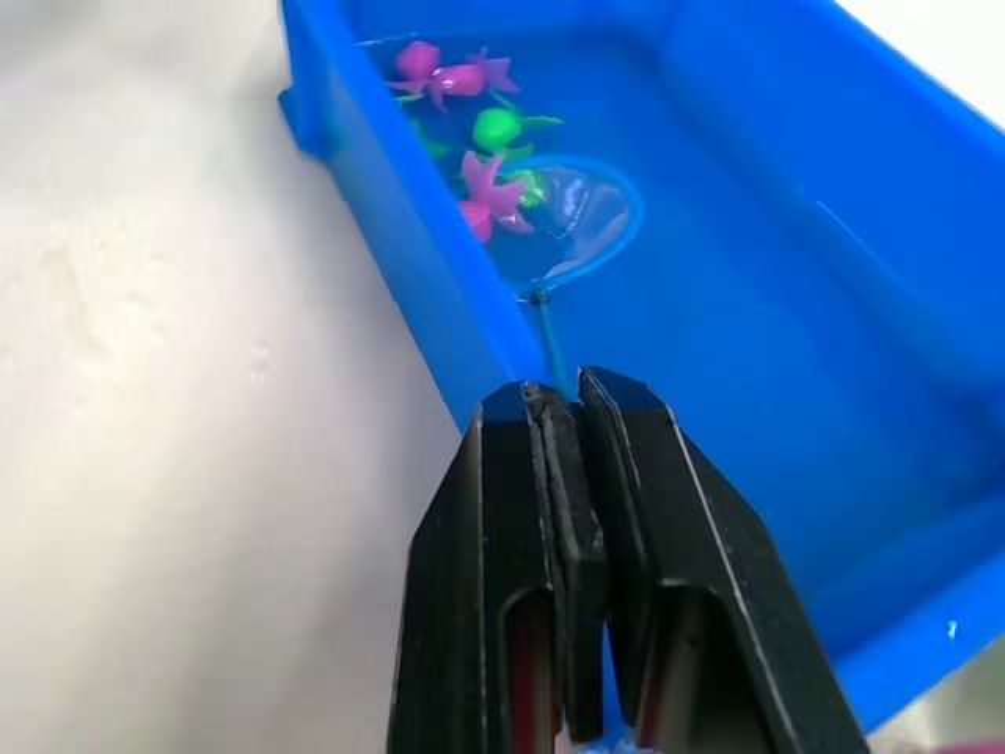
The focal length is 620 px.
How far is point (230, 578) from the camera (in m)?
0.171
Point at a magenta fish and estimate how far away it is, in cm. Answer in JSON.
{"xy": [465, 79], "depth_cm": 23.8}
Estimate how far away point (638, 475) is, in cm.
6.4
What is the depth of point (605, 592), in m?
0.062
